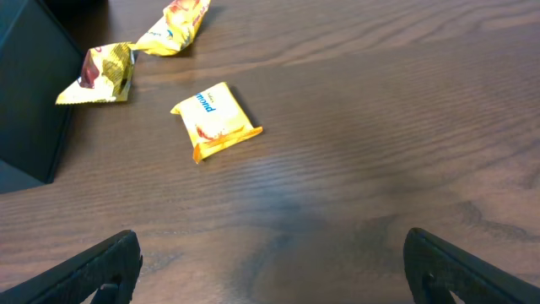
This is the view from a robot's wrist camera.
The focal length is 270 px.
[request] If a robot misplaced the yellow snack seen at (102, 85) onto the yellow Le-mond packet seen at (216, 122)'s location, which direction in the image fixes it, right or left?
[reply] left
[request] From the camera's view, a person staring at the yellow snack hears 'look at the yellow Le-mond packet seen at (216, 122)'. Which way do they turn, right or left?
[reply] right
